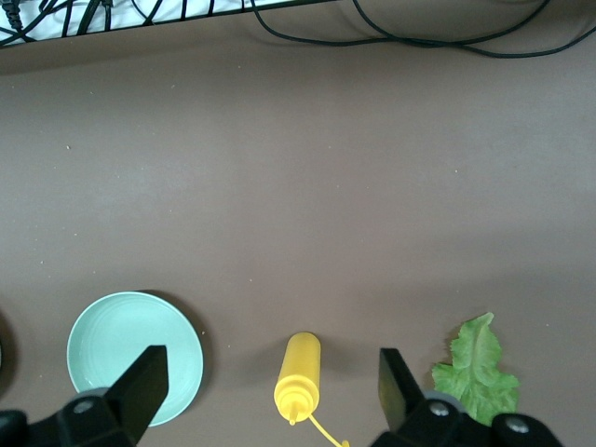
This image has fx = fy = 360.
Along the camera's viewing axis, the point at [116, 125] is five hundred seven millimetres out.
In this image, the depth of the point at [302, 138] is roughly four hundred ninety-two millimetres.
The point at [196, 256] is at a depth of five hundred thirteen millimetres.
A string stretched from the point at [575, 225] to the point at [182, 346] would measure five hundred sixty-six millimetres.
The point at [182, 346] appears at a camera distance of five hundred fifteen millimetres.
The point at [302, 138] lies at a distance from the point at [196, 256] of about two hundred twenty-three millimetres.
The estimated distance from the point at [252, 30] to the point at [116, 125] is two hundred thirty-two millimetres.
